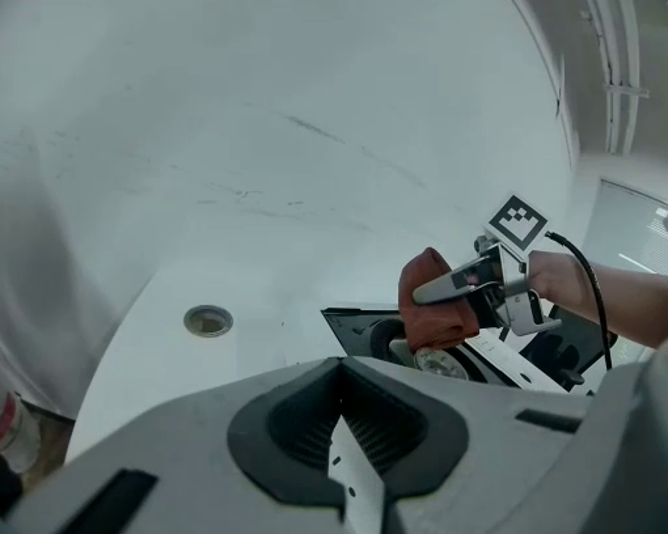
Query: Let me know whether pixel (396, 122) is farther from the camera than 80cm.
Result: No
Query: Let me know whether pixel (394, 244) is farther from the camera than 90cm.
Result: No
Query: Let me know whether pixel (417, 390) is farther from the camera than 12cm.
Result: No
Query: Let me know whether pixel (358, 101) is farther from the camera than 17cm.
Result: Yes
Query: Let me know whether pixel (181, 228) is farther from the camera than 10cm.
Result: Yes
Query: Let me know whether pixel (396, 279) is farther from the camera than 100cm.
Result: No
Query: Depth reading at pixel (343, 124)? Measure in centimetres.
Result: 30.5cm
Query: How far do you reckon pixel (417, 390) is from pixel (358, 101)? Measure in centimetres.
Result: 41.6cm
